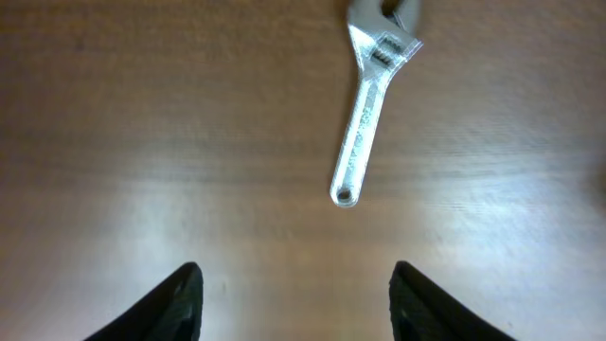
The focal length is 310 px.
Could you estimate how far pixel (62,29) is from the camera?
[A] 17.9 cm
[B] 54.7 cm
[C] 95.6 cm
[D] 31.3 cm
A
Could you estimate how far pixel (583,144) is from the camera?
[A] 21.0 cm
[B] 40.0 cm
A
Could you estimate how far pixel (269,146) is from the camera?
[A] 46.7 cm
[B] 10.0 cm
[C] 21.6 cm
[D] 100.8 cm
C
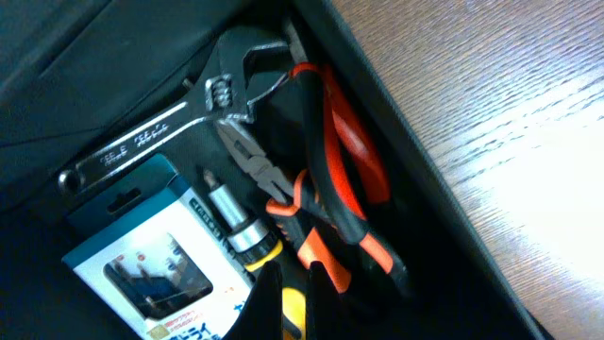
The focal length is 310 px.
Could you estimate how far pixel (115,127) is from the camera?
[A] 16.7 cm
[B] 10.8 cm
A
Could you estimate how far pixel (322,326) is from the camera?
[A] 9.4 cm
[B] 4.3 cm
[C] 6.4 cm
C
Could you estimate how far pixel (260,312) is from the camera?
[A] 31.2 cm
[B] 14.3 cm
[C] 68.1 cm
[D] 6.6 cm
D
